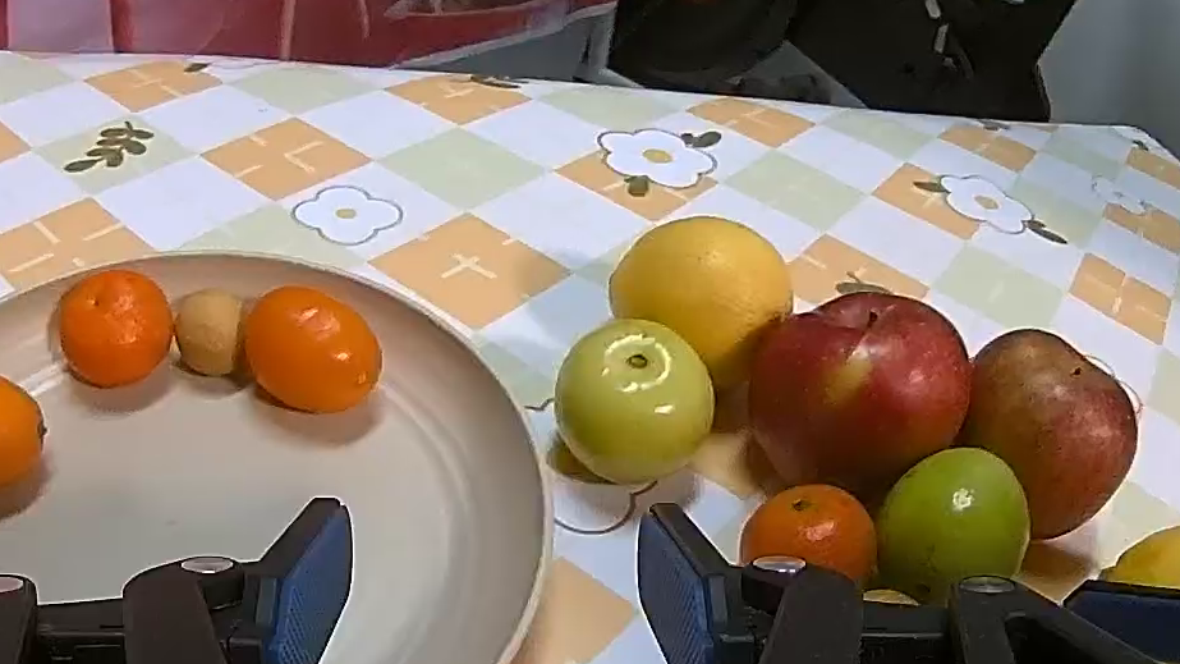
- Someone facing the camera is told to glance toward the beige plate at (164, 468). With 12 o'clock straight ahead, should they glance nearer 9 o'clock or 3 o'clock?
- 3 o'clock
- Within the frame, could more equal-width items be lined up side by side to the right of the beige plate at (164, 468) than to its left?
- yes
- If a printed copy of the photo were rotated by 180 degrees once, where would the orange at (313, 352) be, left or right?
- right
